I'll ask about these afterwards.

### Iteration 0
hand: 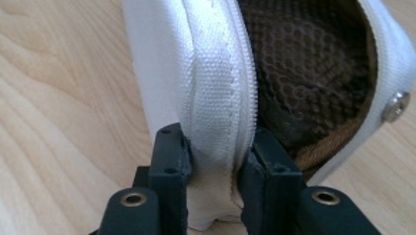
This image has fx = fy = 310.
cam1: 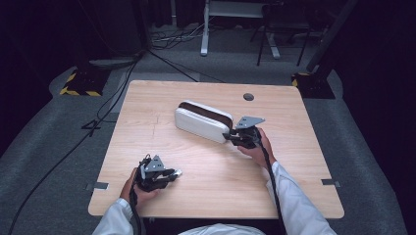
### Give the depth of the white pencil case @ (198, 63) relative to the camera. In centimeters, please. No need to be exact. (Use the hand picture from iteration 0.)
8 centimetres.

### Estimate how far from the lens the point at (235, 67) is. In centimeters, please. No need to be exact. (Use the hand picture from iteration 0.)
8 centimetres.


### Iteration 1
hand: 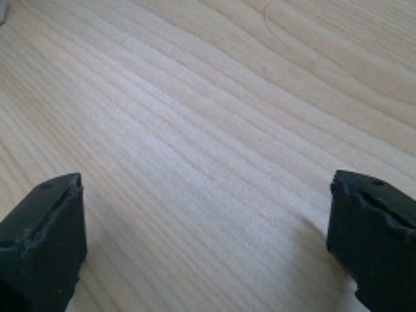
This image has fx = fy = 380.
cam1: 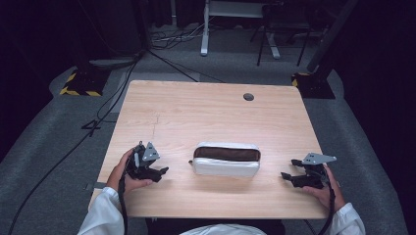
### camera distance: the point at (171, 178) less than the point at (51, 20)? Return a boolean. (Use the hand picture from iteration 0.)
True

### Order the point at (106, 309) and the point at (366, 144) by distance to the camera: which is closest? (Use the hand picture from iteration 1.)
The point at (106, 309).

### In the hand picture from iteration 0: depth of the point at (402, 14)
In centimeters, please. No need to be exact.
29 centimetres.

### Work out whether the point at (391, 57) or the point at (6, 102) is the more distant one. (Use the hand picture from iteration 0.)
The point at (6, 102).

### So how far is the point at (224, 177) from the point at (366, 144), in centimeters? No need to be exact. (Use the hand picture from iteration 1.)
5 centimetres.

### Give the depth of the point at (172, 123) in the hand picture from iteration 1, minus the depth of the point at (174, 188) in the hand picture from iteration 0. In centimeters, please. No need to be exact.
5 centimetres.

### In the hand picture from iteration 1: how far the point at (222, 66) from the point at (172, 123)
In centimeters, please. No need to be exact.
3 centimetres.

